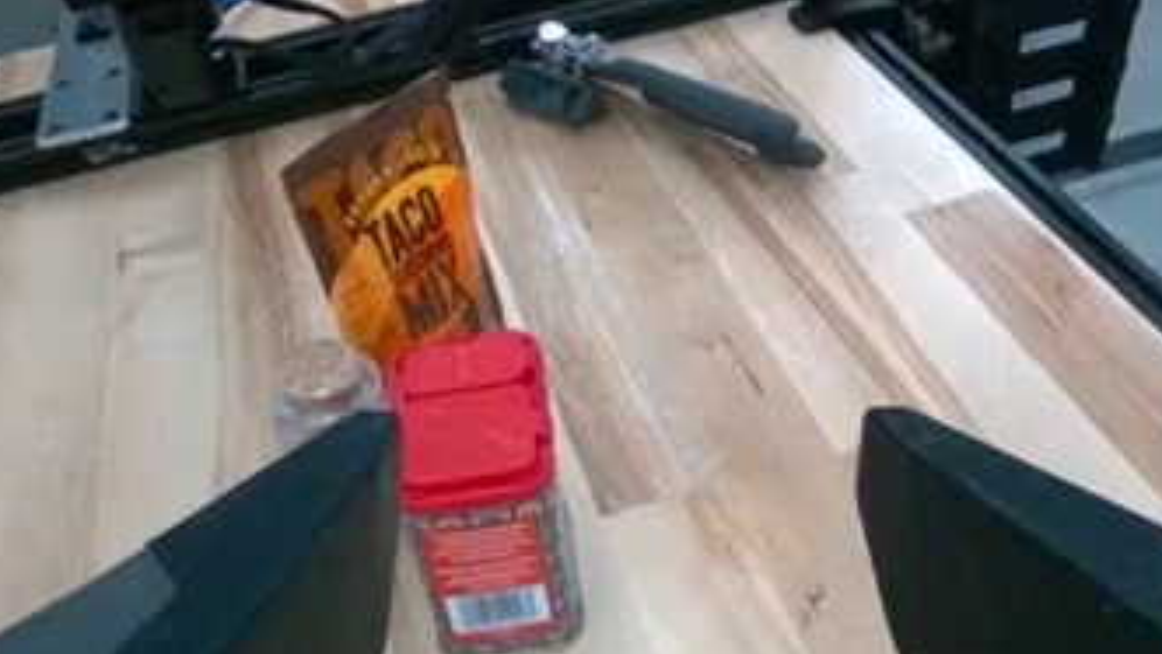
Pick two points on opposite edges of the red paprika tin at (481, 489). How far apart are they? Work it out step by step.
Real span ≈ 9.7 cm
Opposite edges: (459, 345), (507, 652)
Apparent span = √((507 − 459)² + (652 − 345)²) = 311 px
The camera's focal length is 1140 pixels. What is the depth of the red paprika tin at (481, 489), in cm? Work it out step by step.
Depth = focal length × real span ÷ apparent span = 1140 × 9.7 ÷ 311 = 35.6 cm
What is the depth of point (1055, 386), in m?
0.415
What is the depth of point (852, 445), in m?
0.407
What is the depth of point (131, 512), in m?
0.427
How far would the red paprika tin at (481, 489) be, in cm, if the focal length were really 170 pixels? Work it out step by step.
Depth = focal length × real span ÷ apparent span = 170 × 9.7 ÷ 311 = 5.3 cm
